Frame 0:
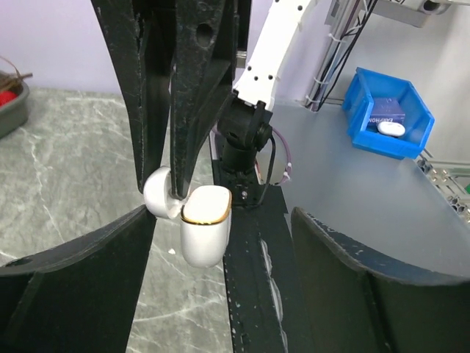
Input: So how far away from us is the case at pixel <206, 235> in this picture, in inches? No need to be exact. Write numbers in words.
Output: five inches
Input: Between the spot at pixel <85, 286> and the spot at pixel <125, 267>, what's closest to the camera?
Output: the spot at pixel <85, 286>
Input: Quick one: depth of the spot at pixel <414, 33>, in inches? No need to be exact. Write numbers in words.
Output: twenty-eight inches
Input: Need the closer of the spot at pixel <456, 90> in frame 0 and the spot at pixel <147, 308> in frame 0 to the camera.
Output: the spot at pixel <147, 308> in frame 0
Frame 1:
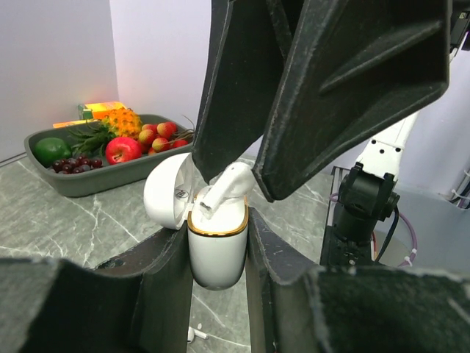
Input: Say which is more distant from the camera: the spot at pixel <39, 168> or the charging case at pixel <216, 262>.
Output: the spot at pixel <39, 168>
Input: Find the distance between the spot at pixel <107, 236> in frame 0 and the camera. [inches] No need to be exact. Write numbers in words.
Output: four inches
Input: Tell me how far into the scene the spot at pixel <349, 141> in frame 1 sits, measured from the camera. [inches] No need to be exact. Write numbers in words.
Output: four inches
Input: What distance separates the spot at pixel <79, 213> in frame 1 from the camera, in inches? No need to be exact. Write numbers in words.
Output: twenty-one inches
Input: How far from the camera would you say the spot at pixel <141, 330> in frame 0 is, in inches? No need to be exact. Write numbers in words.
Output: thirteen inches
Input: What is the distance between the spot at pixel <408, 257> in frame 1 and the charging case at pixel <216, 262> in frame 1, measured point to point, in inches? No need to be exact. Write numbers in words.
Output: twenty inches
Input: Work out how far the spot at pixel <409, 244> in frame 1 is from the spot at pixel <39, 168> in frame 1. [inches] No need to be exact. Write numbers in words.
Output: twenty-eight inches
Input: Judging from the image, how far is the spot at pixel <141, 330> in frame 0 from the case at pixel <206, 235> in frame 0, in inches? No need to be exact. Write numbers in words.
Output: eleven inches
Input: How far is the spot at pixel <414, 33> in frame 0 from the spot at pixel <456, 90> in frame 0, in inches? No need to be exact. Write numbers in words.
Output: ten inches
